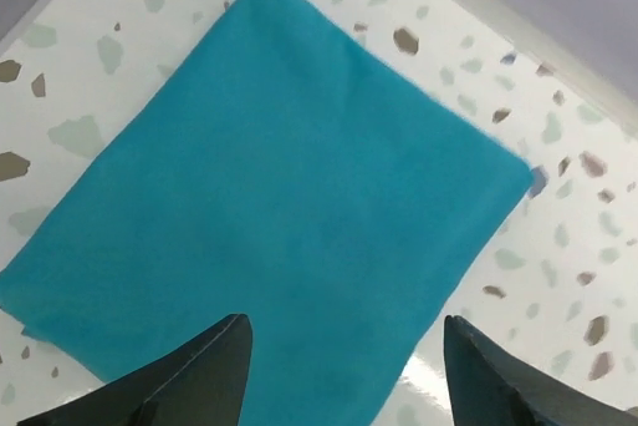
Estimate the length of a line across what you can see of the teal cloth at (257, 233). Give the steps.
Physical span ≈ 19.0 cm
Edges: (122, 132), (412, 349)
Apparent span = √((412 − 122)² + (349 − 132)²) = 362 px
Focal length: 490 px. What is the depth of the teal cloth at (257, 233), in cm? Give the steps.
Depth = focal length × physical span ÷ apparent span = 490 × 19.0 ÷ 362 = 25.7 cm
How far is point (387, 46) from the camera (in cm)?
30.5
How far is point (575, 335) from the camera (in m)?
0.307
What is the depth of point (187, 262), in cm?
25.1
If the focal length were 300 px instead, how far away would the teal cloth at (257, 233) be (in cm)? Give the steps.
Depth = focal length × physical span ÷ apparent span = 300 × 19.0 ÷ 362 = 15.7 cm
